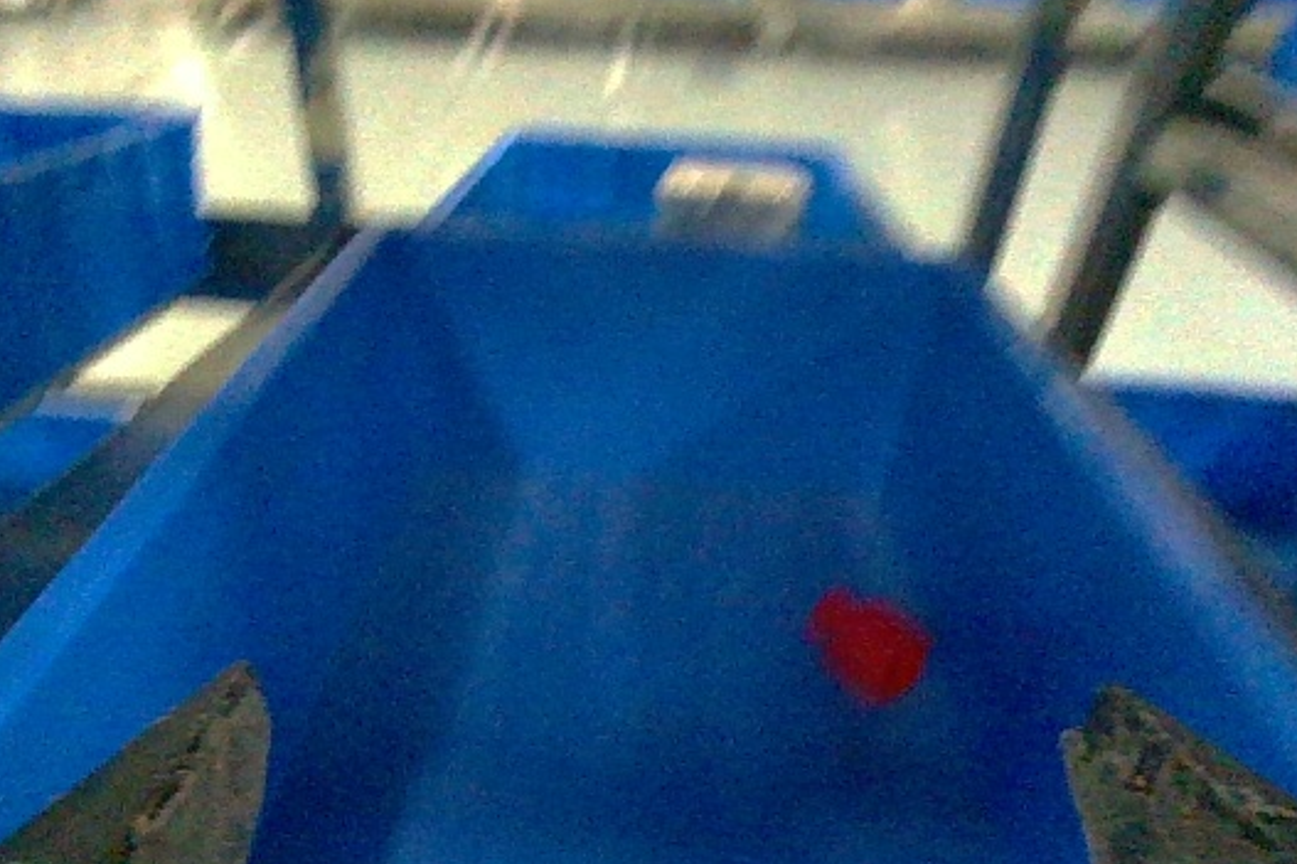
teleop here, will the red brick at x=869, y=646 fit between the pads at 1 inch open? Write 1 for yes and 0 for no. 0
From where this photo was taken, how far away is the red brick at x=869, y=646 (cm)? 49.2 centimeters, roughly.
